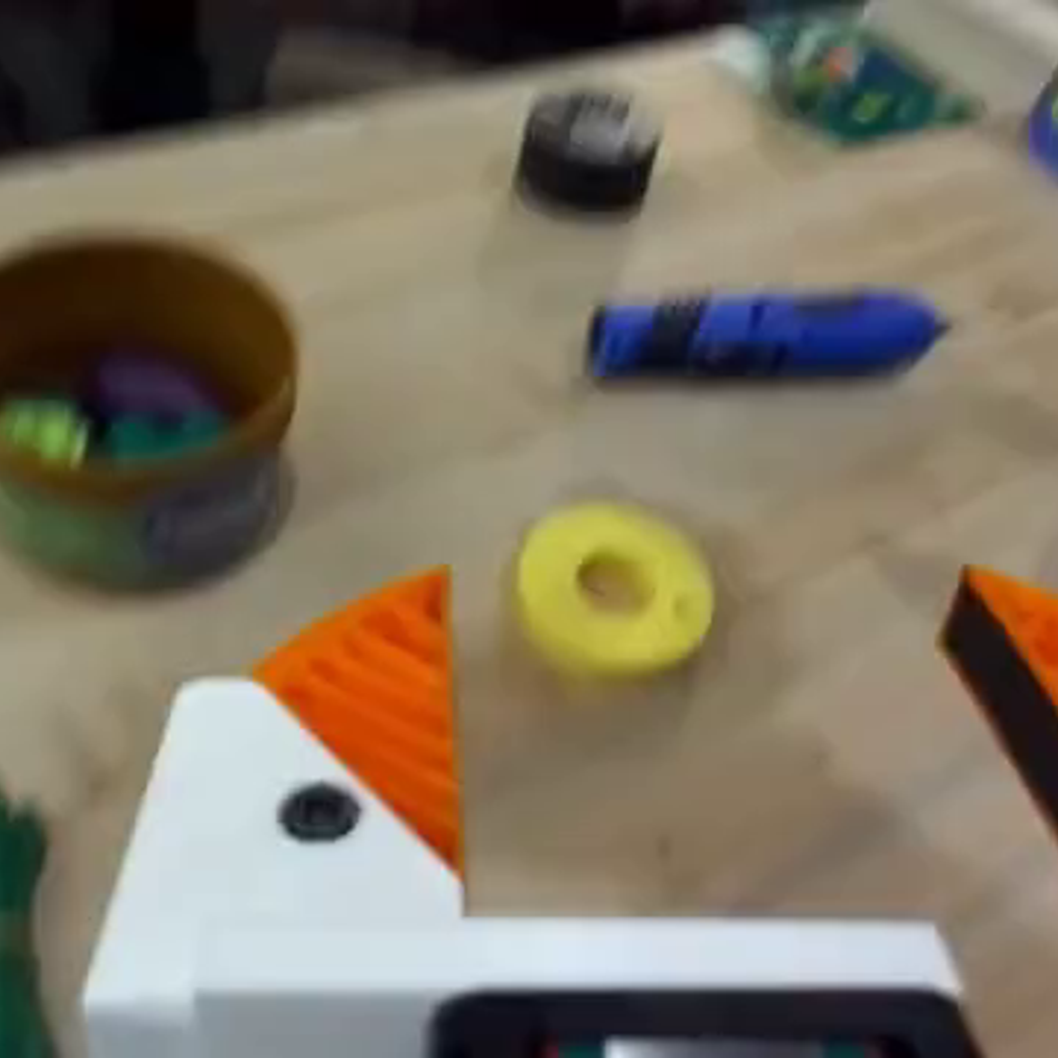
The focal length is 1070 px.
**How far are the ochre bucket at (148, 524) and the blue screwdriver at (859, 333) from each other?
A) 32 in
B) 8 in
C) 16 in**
C)

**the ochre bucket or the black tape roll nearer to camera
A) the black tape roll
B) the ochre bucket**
B)

